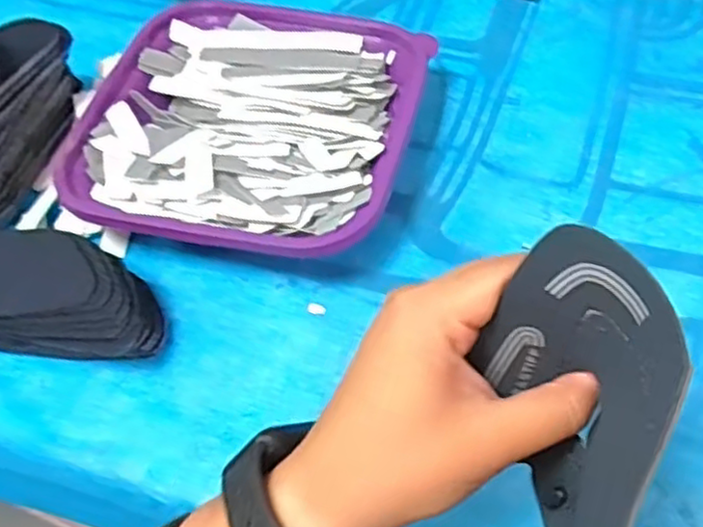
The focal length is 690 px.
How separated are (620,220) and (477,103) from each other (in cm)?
13.4

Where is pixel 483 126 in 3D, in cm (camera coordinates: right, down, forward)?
(8.9, -8.9, 45.9)

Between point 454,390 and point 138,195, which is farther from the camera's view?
point 138,195

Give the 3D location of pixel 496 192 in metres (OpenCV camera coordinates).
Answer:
(0.090, -0.043, 0.422)

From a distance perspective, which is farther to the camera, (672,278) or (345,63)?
(345,63)

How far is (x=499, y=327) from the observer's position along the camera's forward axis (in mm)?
222

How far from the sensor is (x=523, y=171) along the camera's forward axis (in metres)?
0.43

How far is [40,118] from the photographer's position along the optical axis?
46.8 cm

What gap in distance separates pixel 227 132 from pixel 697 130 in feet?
0.98

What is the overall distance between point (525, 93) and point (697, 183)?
132 millimetres

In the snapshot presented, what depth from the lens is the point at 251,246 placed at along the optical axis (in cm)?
39.3

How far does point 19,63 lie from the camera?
1.476ft

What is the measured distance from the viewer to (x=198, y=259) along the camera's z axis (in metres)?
0.42

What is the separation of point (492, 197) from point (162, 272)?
0.20m

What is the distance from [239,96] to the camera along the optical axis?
460 mm

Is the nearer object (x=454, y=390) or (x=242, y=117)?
(x=454, y=390)

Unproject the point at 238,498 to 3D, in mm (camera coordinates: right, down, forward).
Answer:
(-38, 82, 240)

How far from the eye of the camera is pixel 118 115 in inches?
17.54

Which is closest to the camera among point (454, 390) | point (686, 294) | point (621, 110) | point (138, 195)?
point (454, 390)

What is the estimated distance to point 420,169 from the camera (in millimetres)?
444

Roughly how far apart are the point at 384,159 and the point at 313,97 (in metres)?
0.08

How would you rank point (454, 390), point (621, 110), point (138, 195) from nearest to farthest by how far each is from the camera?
point (454, 390) < point (138, 195) < point (621, 110)

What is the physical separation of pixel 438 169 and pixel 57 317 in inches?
9.04
